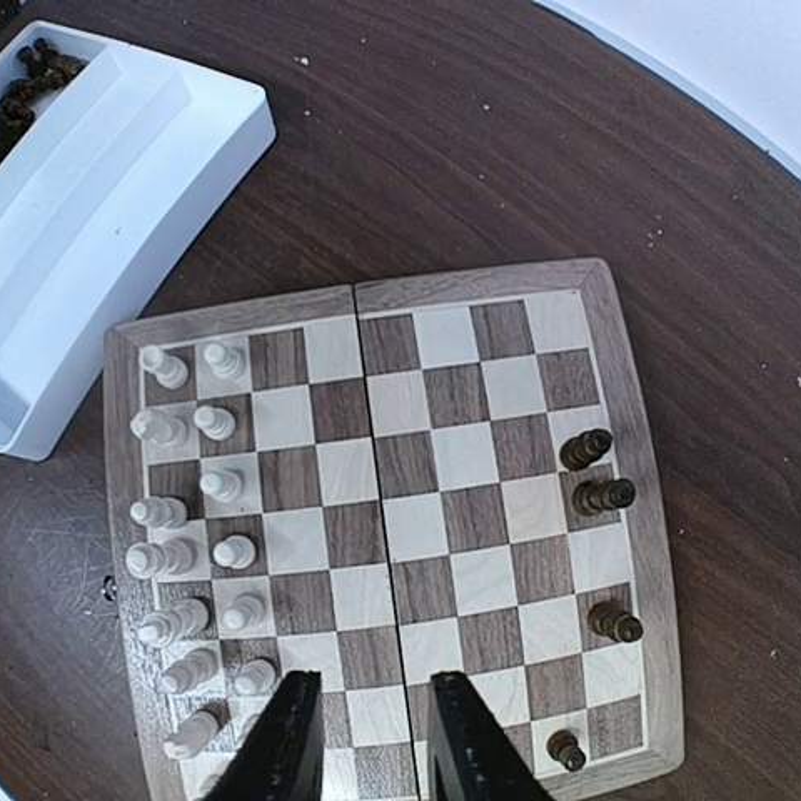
Measure how far the white tray at (10, 362) is from the gripper's fingertips.
Answer:
Approximately 33.5 cm.
Is the square wooden chessboard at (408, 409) right of the gripper or left of it?
Answer:
Right.
Estimate how far from the lens the square wooden chessboard is.
Answer:
Approximately 27.8 cm.
